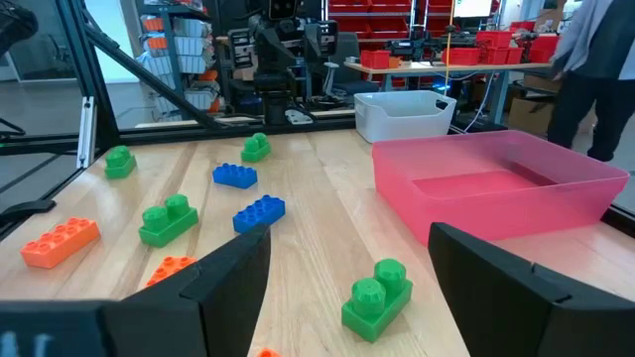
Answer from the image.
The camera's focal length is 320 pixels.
Input: Tell me which way the pink tray at (499,183) should move sideways to be centred in the frame.
Output: Left
Input: Would getting the pink tray at (499,183) to the orange block at (45,252) involve moving it closer to the camera or farther from the camera?
Output: Closer
Input: Please identify whether the green block at (382,293) or the blue block at (263,212) is farther from the gripper's fingertips.
Output: The blue block
Input: If the gripper moves to the left, does it get farther from the orange block at (45,252)? True or false?
Output: False
Input: In the camera frame, which vertical direction should the end effector take to move away from the orange block at (45,252): up or down?
Output: Up
